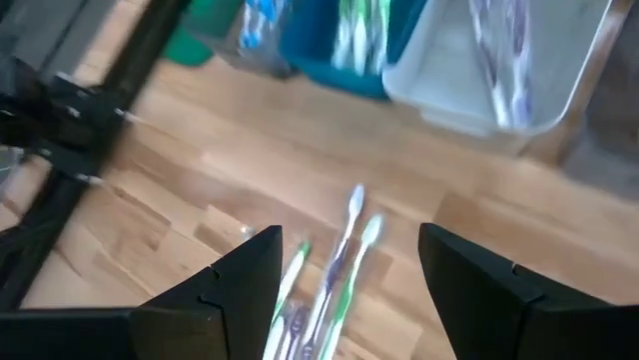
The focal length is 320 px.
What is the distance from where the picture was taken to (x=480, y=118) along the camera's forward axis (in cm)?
23.5

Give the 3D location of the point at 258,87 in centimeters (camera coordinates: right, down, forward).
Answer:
(-8.9, -12.1, 42.5)

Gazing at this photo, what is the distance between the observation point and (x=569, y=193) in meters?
0.276

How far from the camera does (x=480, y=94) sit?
1.054 ft

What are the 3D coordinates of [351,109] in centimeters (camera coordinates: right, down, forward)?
(2.9, -8.0, 36.9)

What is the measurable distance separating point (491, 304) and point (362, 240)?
0.853 feet

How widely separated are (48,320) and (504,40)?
0.357m

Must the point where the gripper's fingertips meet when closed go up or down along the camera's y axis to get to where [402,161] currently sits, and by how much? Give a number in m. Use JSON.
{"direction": "up", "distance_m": 0.038}

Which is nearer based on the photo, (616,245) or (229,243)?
(616,245)

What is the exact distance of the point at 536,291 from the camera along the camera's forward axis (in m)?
0.062

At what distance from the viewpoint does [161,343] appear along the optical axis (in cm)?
4.0

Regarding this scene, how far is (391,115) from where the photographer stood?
351mm

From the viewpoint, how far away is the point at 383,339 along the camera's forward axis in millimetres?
295

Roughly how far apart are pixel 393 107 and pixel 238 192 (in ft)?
0.679

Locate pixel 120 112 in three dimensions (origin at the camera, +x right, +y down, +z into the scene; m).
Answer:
(-0.307, -0.101, 0.479)

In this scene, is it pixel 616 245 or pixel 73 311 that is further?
pixel 616 245

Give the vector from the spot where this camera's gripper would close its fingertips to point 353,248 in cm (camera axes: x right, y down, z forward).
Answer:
(1.7, 5.0, 21.7)

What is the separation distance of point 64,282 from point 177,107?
293 millimetres

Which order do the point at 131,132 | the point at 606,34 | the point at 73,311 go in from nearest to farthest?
1. the point at 73,311
2. the point at 606,34
3. the point at 131,132

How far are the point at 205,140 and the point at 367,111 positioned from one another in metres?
0.221

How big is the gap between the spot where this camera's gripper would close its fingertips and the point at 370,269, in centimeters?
22.0

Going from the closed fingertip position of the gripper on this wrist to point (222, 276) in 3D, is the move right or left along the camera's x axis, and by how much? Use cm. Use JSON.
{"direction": "left", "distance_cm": 3.3}

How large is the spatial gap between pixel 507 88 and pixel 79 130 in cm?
54.3

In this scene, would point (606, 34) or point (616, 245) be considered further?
point (606, 34)

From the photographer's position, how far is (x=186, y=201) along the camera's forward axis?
0.415 meters

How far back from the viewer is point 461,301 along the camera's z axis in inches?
3.12

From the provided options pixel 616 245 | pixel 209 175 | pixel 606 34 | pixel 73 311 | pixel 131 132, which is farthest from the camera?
pixel 131 132
